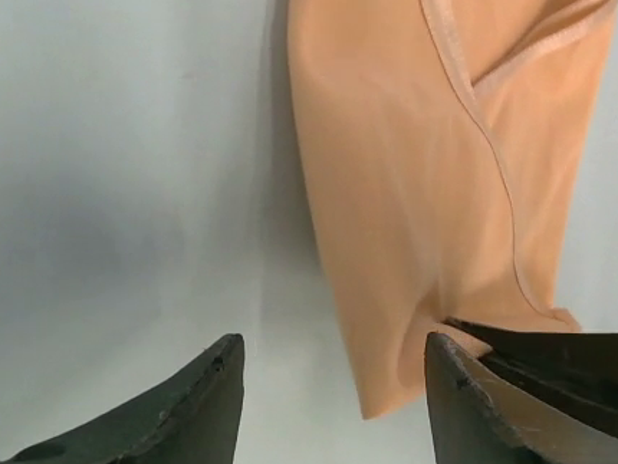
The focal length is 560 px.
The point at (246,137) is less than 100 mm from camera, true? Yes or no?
no

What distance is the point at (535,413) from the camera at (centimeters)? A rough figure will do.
about 9 cm

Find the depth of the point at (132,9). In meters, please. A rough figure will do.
about 0.15 m

